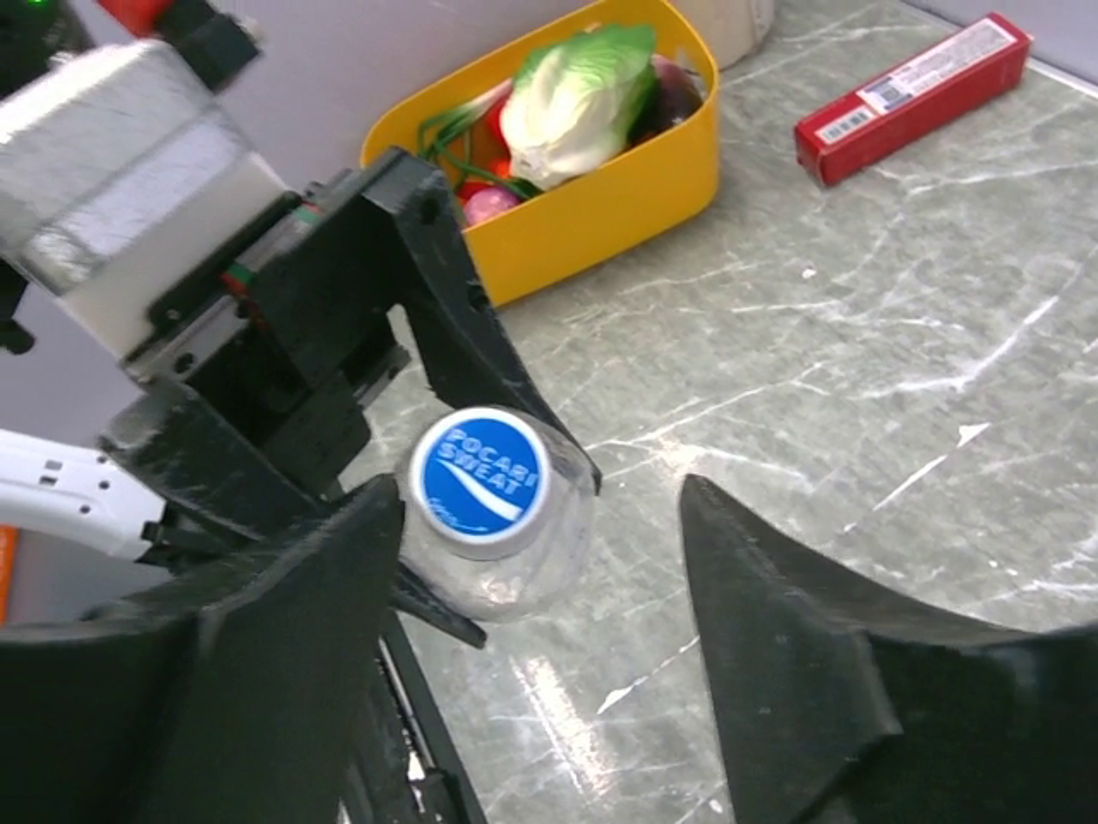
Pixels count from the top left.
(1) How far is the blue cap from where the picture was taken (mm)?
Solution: 142 mm.
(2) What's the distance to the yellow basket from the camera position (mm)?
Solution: 552 mm.
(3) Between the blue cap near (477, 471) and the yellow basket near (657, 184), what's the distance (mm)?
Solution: 465 mm.
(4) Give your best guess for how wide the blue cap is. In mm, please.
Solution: 28 mm.
